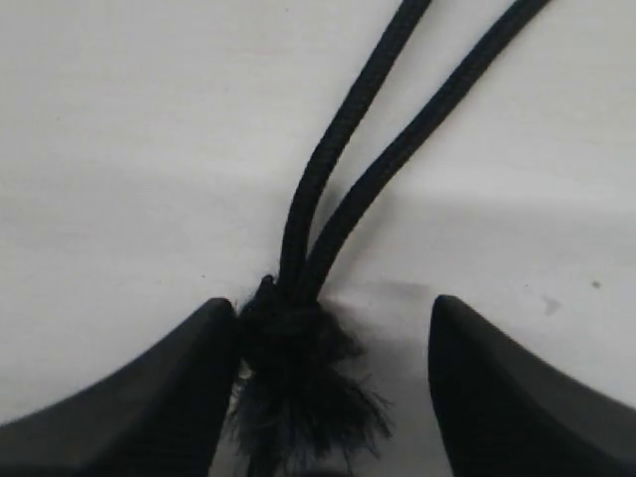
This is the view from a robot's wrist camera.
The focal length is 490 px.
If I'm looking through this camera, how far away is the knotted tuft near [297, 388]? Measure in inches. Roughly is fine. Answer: 5
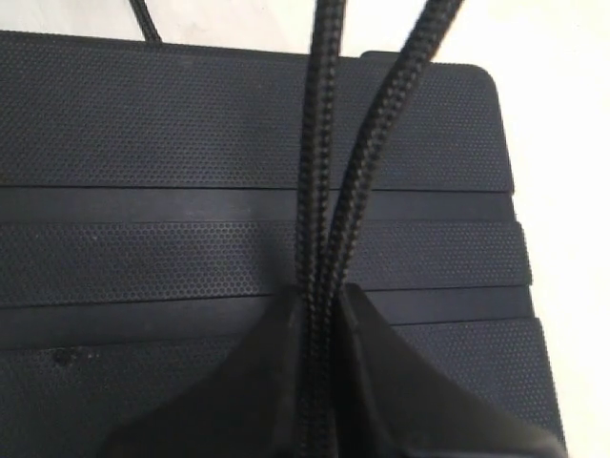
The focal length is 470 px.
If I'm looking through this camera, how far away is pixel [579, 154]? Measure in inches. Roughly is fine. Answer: 11
